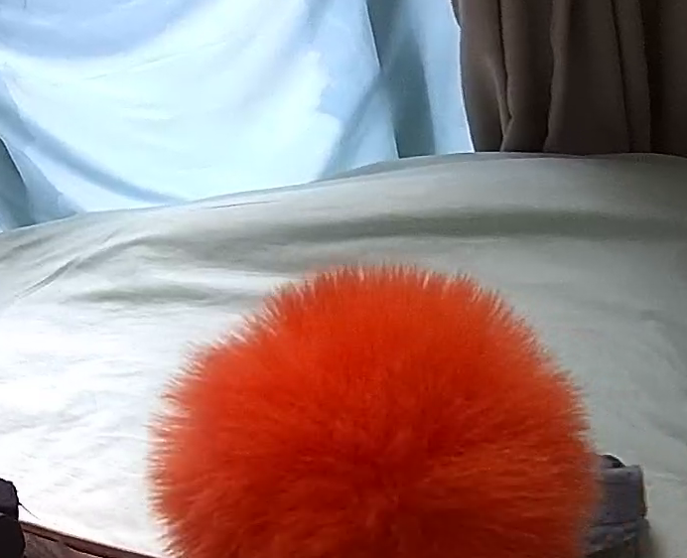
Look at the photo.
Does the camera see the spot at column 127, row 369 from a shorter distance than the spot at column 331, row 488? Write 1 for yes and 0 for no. 0
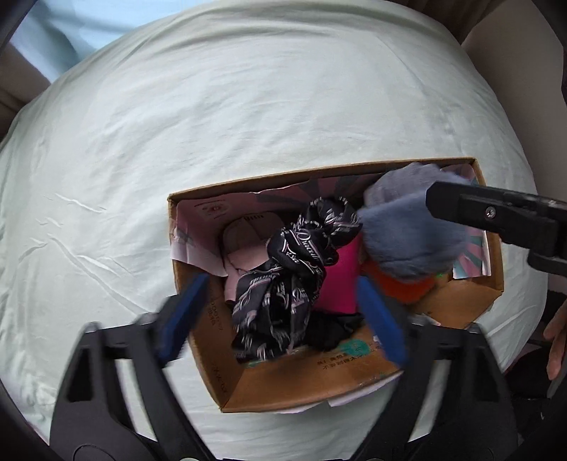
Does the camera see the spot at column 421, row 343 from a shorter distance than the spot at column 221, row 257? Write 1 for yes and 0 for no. 1
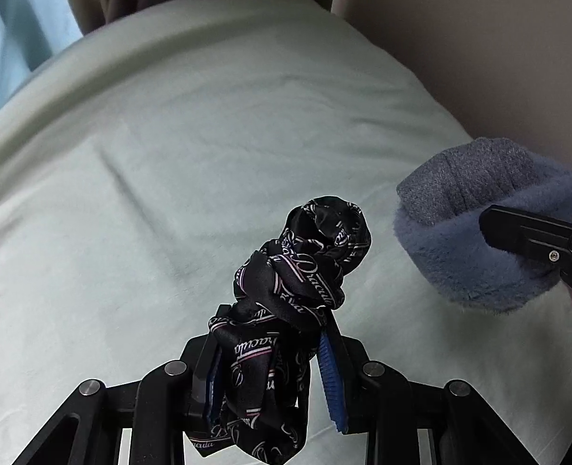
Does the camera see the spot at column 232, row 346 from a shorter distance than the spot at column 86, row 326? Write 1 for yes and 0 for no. 1
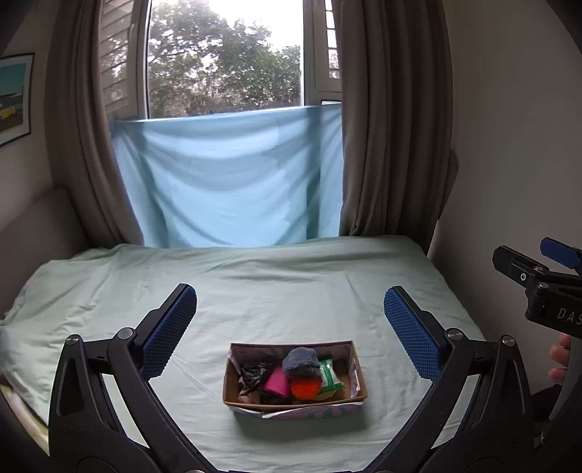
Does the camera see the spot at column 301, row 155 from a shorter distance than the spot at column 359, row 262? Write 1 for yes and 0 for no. 0
